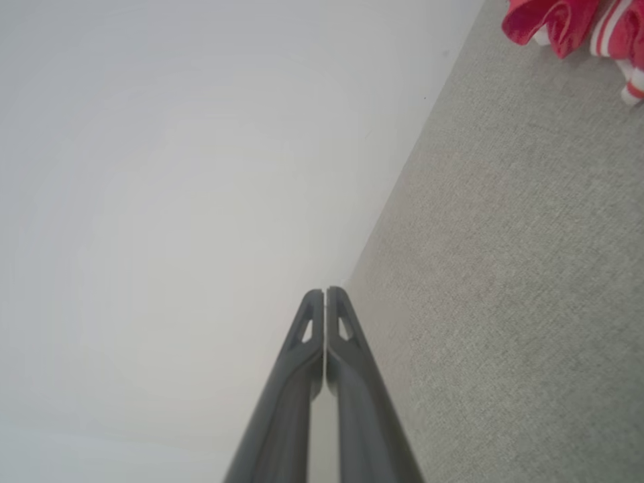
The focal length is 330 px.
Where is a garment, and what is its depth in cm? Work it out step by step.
Position in the image: (562, 17)
Edges: (502, 29), (588, 29)
Apparent size = 588 − 502 = 86 px
True size ≈ 4.2 cm
Depth = focal length × true size / apparent size = 330 × 4.2 / 86 = 16.1 cm
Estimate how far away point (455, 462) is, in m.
0.187
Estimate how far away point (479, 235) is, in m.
0.215
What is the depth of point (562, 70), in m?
0.184
